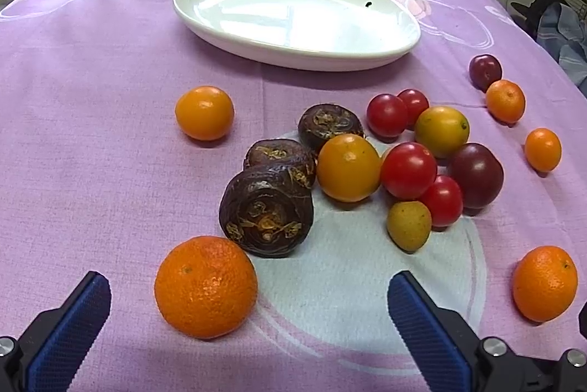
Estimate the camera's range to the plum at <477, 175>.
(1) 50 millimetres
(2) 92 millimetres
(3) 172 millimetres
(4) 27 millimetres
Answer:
3
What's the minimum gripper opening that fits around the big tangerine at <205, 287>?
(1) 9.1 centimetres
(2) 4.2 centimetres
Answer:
2
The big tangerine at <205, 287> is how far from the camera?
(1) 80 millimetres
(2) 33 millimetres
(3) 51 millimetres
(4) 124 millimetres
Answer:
4
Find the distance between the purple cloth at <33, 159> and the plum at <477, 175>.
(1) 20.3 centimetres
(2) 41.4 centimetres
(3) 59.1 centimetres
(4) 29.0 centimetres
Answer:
4
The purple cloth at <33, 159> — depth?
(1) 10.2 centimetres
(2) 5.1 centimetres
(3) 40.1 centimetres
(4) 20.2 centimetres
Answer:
4
